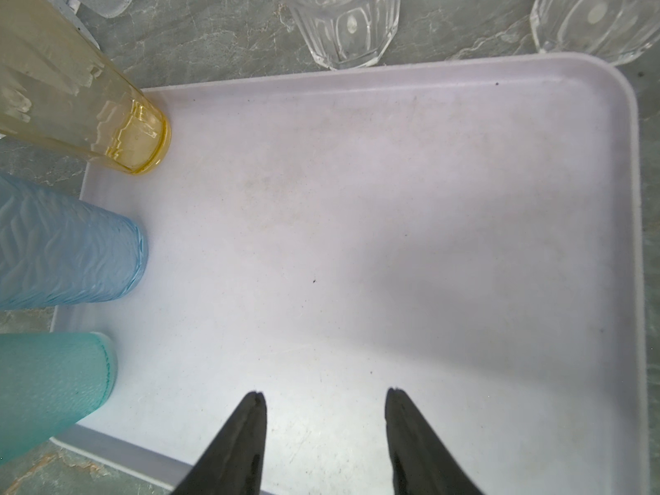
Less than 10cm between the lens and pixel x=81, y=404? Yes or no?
no

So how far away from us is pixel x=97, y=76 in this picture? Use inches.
6.7

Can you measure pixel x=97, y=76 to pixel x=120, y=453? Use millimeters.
239

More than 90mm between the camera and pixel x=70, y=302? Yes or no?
yes

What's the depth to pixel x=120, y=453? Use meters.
0.195

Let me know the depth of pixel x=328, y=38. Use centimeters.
17.7

